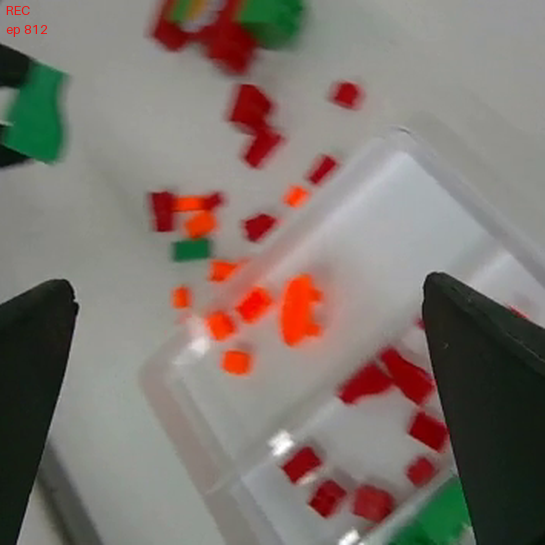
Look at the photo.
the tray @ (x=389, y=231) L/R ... Right.
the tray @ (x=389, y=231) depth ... 16.7 in.
